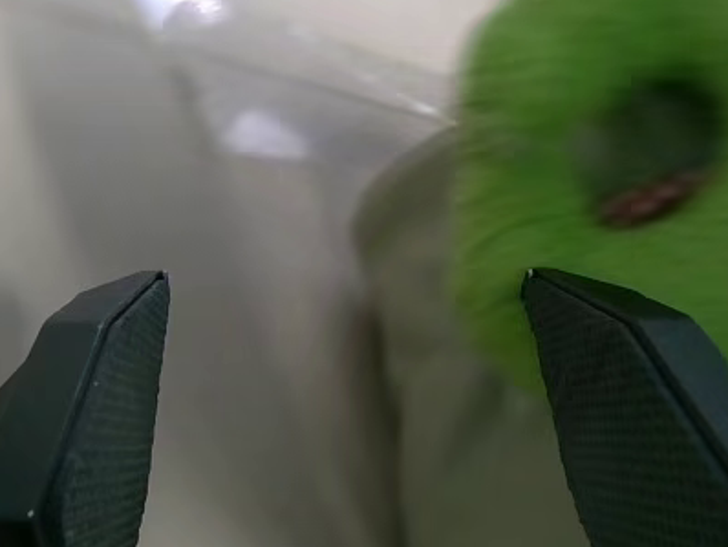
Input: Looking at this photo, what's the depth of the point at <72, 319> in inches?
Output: 3.2 inches
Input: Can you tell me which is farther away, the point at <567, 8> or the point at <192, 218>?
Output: The point at <192, 218>
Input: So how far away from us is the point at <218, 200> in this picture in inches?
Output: 6.6 inches
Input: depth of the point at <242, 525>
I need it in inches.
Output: 4.8 inches
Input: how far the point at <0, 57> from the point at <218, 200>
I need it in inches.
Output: 2.2 inches
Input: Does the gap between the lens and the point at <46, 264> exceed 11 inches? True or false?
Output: False
